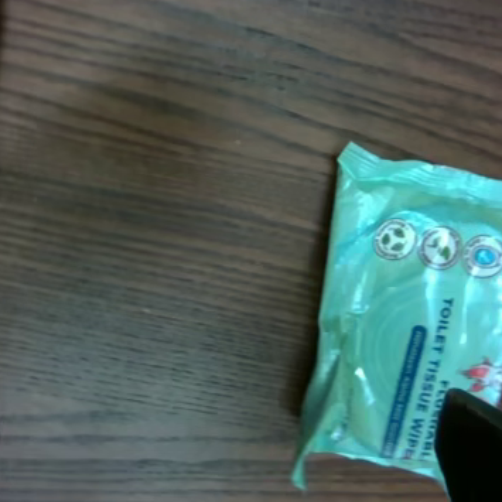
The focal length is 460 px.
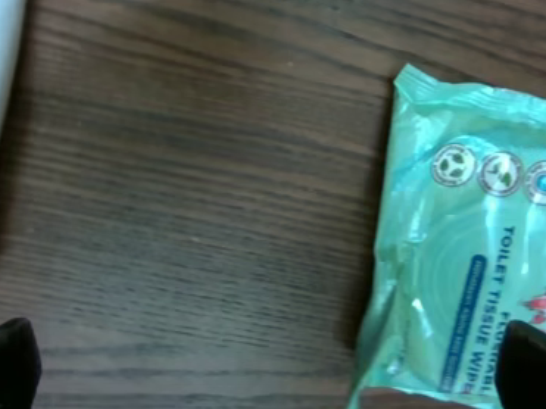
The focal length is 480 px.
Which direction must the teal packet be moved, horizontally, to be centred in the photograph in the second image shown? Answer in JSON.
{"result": "left"}
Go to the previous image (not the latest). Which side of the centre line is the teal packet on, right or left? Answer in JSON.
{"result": "right"}
